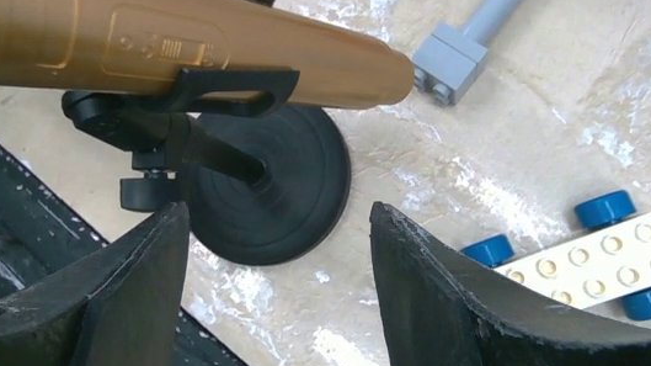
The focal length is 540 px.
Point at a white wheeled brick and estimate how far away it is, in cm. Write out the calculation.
Position in the image: (598, 260)
Opposite edges: (588, 234), (612, 300)
Size in pixels = sqrt((612 - 588)**2 + (300 - 234)**2) = 70 px
Physical size ~ 3.2 cm
Depth = focal length * physical size / size in pixels = 540 * 3.2 / 70 = 24.7 cm
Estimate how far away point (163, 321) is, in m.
0.118
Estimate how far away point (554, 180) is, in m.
0.297
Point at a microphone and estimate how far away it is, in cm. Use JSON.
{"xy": [57, 20], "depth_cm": 11.3}
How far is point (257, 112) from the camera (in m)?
0.174
